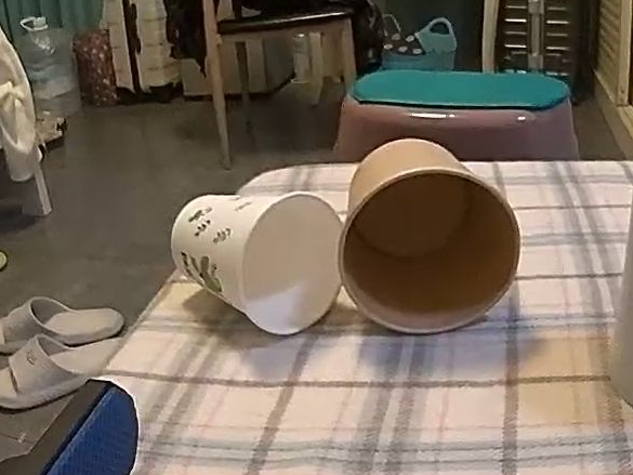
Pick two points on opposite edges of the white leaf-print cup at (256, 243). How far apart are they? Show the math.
Physical size ≈ 6.4 cm
Edge pixels: (256, 195), (256, 326)
Size in pixels = 326 - 195 = 131 px
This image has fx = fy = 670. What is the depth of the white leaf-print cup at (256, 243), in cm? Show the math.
Depth = focal length * physical size / size in pixels = 670 * 6.4 / 131 = 32.7 cm
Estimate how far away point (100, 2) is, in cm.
304.5
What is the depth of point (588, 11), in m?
2.388
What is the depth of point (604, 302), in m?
0.348
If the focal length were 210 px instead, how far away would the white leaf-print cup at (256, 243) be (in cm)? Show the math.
Depth = focal length * physical size / size in pixels = 210 * 6.4 / 131 = 10.3 cm
